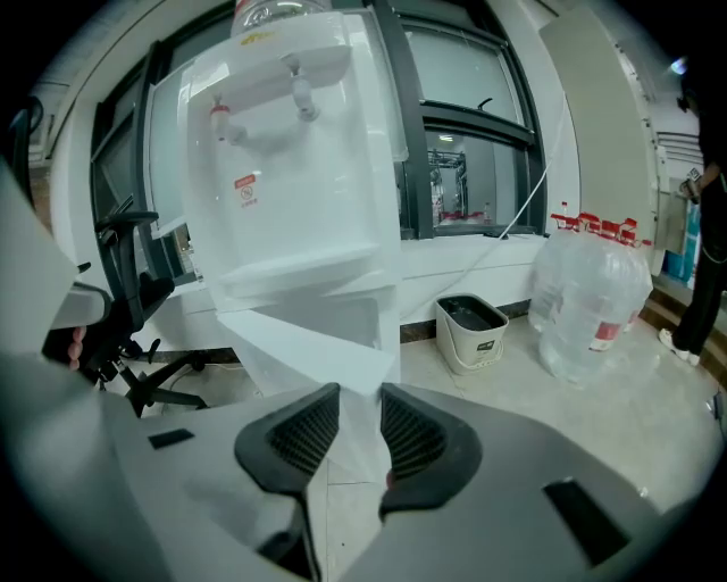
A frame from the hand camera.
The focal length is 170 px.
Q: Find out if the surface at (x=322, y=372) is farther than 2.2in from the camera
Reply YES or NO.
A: YES.
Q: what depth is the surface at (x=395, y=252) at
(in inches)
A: 8.3in.
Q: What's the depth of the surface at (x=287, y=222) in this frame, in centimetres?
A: 20.9cm.
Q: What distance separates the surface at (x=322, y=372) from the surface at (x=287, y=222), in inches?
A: 7.7in.
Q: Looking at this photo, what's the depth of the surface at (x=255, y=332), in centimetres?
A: 16.3cm.
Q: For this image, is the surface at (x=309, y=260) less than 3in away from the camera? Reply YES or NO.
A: NO.
